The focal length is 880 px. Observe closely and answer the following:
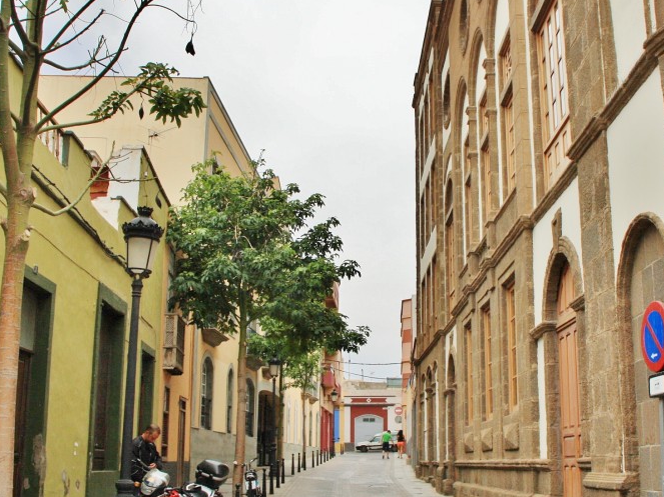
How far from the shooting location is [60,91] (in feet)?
85.0

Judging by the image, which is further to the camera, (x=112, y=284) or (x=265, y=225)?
(x=265, y=225)

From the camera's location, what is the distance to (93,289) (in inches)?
536

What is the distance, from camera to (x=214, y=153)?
2093 cm

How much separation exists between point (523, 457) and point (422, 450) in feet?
59.7

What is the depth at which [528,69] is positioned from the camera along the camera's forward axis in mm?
13450

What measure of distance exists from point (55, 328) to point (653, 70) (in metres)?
8.02

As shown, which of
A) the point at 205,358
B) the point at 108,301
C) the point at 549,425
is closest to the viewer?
the point at 549,425

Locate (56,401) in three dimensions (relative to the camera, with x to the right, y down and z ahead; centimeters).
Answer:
(-365, 204, 1186)

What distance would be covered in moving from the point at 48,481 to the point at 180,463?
31.0ft

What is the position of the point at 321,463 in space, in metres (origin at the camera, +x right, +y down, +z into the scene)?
(-0.48, 10.39, 42.34)

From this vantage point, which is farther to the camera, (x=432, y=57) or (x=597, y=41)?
(x=432, y=57)

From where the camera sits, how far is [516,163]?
1354 centimetres

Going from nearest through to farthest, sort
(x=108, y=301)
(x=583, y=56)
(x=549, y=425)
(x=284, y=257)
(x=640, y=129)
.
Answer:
(x=640, y=129) → (x=583, y=56) → (x=549, y=425) → (x=108, y=301) → (x=284, y=257)

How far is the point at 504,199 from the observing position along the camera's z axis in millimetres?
15354

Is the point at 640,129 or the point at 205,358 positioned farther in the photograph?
the point at 205,358

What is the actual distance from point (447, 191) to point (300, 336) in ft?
20.9

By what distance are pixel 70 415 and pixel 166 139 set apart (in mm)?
14169

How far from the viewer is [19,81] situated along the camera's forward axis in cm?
1048

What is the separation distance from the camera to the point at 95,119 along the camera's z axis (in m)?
6.72

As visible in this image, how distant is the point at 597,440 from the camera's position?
895 cm

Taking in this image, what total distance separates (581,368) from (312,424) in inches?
1890

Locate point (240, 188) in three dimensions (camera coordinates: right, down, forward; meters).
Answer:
(-2.09, -1.38, 20.48)
